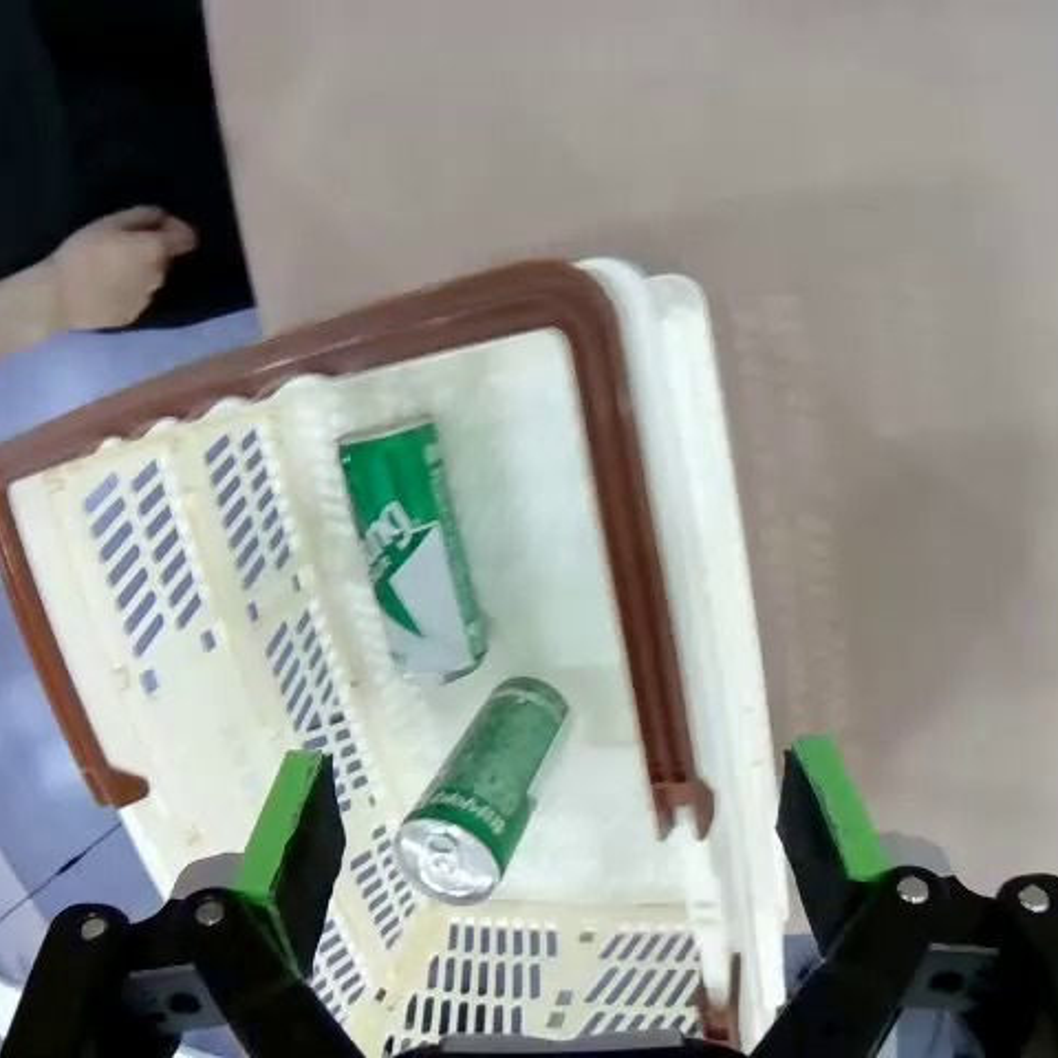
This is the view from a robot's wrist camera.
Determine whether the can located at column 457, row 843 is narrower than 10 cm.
yes
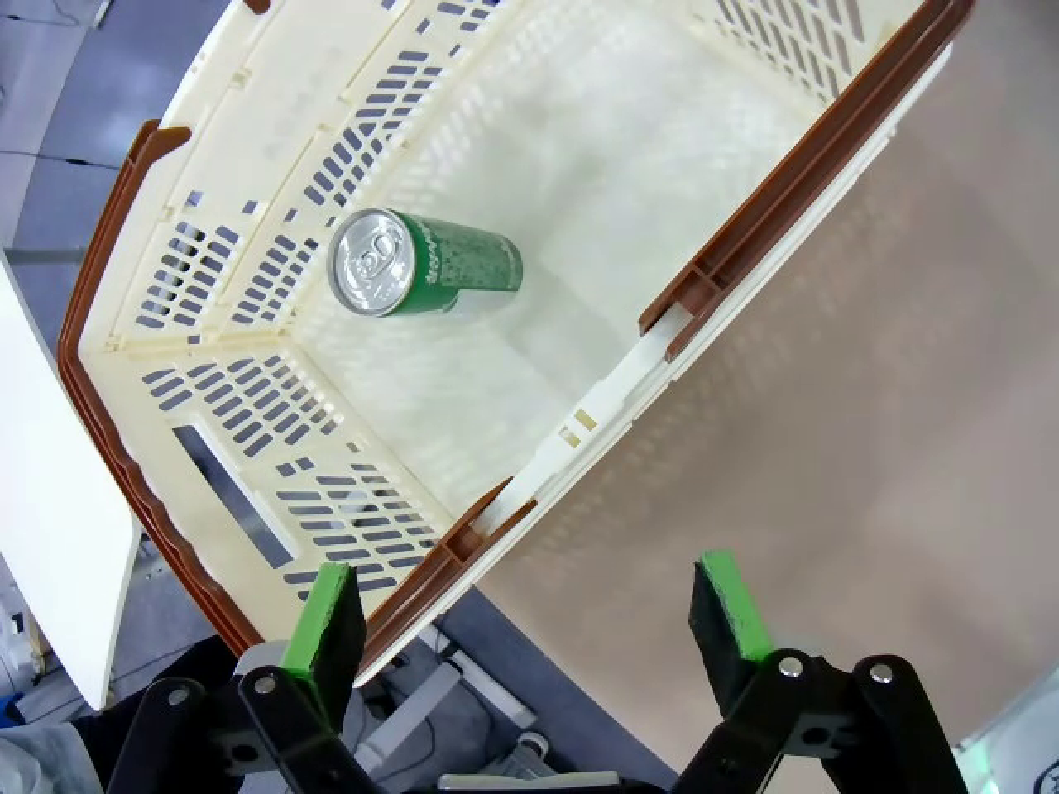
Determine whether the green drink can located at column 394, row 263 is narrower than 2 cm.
no
